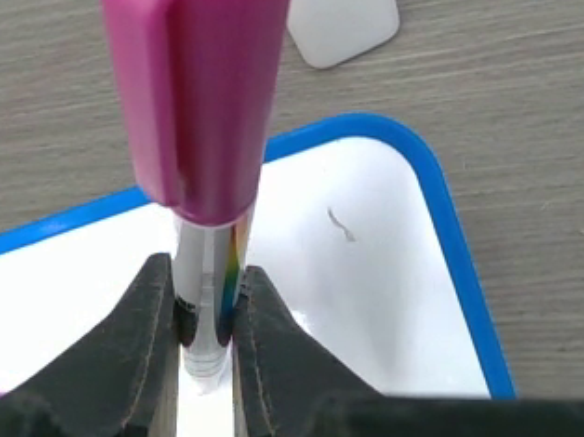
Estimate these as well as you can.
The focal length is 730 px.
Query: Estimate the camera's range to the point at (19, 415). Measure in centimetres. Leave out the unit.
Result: 3.8
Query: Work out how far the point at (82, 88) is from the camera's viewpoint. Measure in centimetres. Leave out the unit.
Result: 36.9
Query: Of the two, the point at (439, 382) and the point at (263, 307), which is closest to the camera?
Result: point at (263, 307)
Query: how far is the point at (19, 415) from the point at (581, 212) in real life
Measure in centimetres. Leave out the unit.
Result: 28.3
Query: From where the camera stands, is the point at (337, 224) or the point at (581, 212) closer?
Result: point at (337, 224)
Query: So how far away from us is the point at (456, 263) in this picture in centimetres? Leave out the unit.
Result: 18.6
